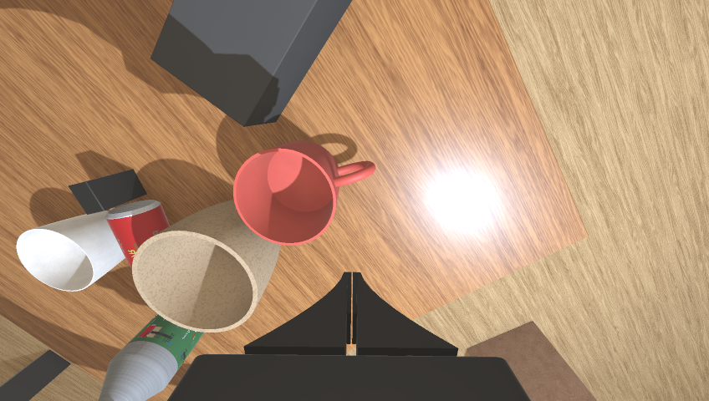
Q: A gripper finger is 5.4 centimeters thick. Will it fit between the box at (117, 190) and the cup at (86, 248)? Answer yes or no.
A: No
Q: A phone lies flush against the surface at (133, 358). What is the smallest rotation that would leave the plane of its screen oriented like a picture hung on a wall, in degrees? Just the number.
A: 30
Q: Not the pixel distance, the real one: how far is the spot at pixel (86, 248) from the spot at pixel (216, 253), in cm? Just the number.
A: 12.9
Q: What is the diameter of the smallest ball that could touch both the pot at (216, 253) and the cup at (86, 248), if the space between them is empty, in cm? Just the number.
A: 8.8
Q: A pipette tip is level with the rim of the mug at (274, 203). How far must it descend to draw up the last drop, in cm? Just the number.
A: 7.4
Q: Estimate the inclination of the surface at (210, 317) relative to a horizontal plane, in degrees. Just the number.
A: 89
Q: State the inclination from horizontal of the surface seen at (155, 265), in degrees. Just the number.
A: 89
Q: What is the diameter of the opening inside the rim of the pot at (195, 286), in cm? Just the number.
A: 11.2
